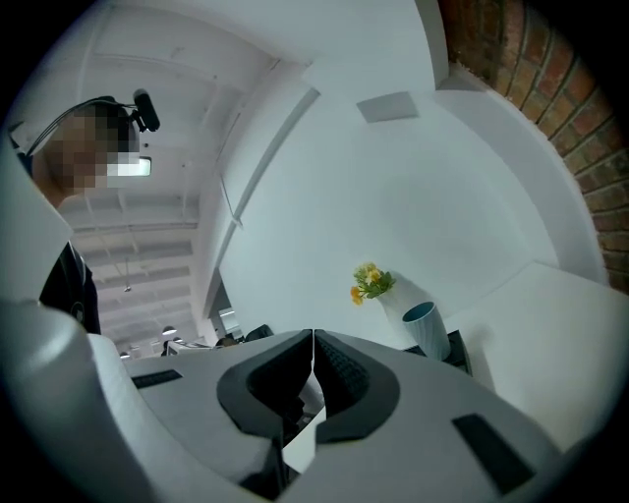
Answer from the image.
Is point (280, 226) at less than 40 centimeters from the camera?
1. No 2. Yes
1.
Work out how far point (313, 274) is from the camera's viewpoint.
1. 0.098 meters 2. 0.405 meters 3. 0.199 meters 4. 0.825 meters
4.
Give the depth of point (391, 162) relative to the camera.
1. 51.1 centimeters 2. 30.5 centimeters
1.
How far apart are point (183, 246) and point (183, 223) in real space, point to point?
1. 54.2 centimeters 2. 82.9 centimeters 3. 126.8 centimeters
3.
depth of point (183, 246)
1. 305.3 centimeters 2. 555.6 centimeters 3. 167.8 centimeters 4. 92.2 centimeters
1.
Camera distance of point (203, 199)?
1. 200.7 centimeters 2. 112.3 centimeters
1.
